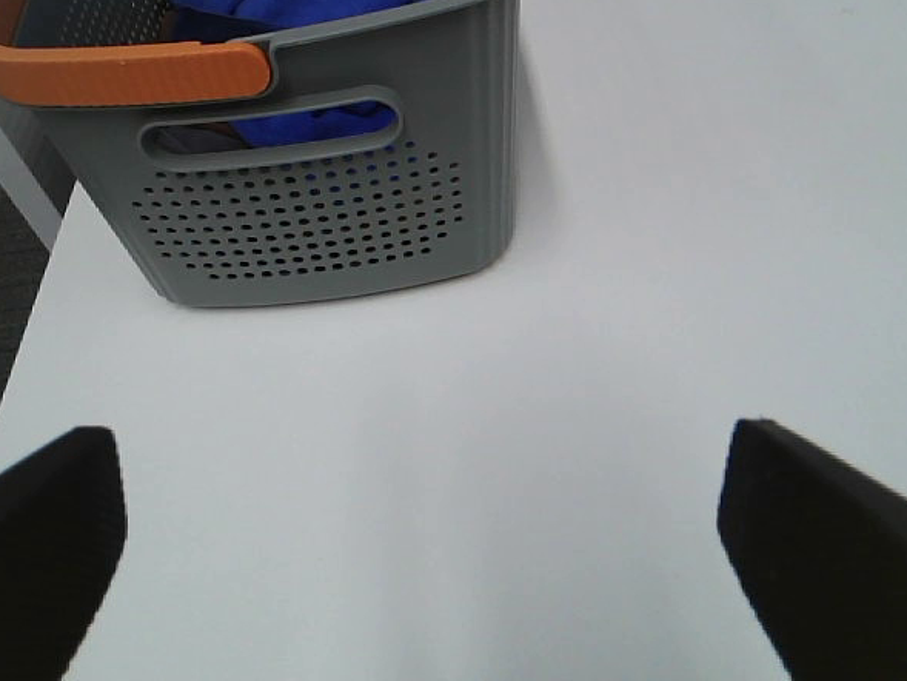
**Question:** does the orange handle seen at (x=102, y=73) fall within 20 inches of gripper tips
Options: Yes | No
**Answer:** Yes

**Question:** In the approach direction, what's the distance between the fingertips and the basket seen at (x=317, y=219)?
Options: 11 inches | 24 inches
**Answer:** 11 inches

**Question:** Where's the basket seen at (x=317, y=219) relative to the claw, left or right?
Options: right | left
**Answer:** left

